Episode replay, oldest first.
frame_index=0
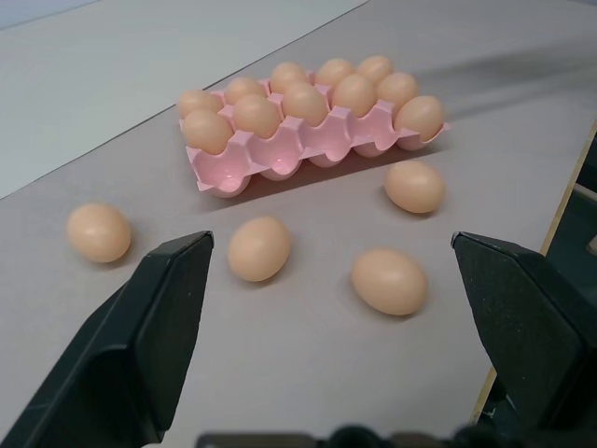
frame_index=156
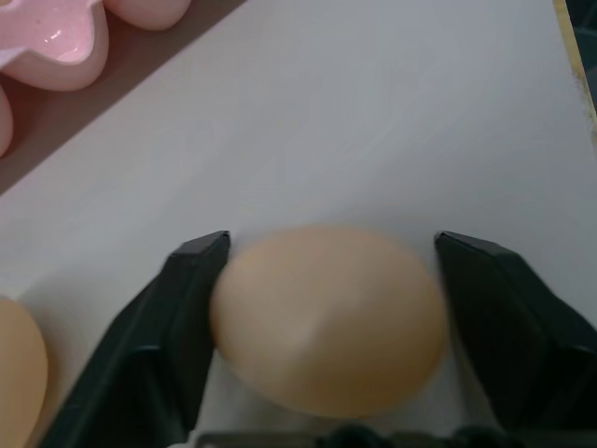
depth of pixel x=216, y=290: 8.0 cm
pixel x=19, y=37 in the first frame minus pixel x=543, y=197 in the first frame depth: 25.2 cm
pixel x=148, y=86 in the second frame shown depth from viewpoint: 14.0 cm
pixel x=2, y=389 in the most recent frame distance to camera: 7.5 cm
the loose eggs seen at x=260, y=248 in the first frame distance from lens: 23.0 cm
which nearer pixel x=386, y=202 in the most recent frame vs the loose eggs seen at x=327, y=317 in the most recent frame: the loose eggs seen at x=327, y=317 in the most recent frame
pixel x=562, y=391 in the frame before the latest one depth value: 6.2 cm
